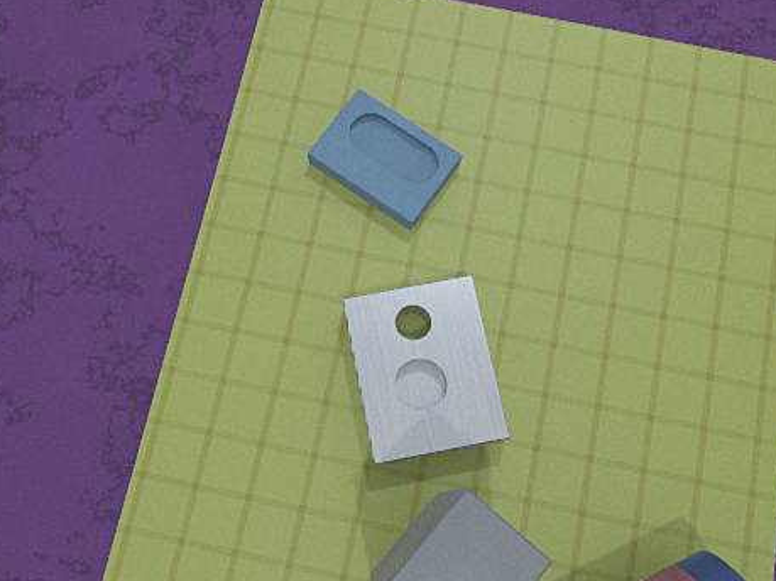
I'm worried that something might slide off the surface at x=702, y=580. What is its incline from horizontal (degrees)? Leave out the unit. 54
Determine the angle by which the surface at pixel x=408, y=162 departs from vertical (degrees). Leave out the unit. 90
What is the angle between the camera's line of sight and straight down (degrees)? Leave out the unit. 17
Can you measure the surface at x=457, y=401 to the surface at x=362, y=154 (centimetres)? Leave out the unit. 13
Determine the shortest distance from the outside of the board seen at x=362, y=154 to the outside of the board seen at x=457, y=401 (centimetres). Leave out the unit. 3
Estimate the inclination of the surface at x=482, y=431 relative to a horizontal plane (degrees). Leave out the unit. 1
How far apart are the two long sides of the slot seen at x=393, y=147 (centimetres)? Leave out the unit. 2
